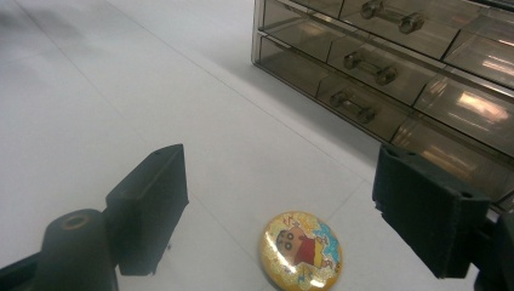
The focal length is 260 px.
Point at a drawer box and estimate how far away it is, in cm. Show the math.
Position in the image: (359, 103)
Edge pixels: (321, 81), (398, 125)
Size in pixels = √((398 − 321)² + (125 − 81)²) = 89 px
True size ≈ 6.8 cm
Distance from the camera = focal length × true size ÷ size in pixels = 260 × 6.8 ÷ 89 = 19.9 cm
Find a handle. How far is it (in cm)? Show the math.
Position in the image: (384, 74)
Edge pixels: (345, 56), (394, 79)
Size in pixels = √((394 − 345)² + (79 − 56)²) = 54 px
True size ≈ 3.8 cm
Distance from the camera = focal length × true size ÷ size in pixels = 260 × 3.8 ÷ 54 = 18.3 cm
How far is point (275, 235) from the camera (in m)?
0.14
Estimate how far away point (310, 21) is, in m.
0.20
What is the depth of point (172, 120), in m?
0.21
